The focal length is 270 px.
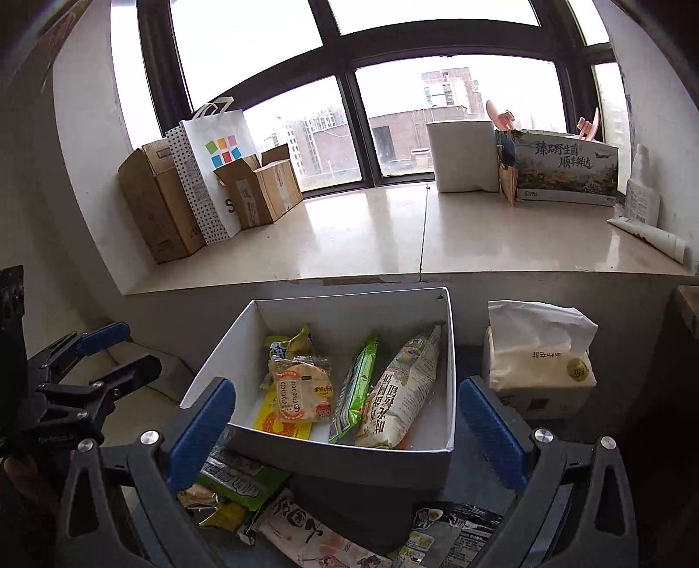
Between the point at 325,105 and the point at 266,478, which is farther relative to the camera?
the point at 325,105

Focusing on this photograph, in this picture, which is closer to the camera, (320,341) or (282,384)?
(282,384)

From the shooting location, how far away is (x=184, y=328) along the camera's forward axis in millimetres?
621

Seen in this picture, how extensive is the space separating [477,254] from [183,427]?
37.6cm

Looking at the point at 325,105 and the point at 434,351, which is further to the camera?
the point at 325,105

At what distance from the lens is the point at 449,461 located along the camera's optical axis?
169mm

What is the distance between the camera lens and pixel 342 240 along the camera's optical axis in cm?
48.2

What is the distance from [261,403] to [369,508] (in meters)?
0.223

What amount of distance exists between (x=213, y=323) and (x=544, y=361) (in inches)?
23.77

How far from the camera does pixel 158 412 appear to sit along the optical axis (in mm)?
738

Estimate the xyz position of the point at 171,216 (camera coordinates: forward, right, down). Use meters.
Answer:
(0.640, -0.508, -0.251)

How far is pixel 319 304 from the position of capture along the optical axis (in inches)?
14.62

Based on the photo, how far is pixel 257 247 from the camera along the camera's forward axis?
1.910 feet

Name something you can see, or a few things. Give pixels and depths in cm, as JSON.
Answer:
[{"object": "white open box", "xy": [350, 303], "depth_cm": 35.7}, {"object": "tissue box", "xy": [538, 363], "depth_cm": 22.7}, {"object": "pale long pack", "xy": [402, 393], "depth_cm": 26.8}, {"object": "round cracker pack", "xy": [302, 393], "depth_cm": 33.0}, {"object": "green snack pack", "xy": [356, 385], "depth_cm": 30.0}, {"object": "paper bag", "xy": [199, 159], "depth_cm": 59.6}]

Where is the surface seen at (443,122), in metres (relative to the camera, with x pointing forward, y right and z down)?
(0.482, 0.225, -0.410)

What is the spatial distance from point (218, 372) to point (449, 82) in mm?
910

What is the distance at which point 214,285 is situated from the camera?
475mm

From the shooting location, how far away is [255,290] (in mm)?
442
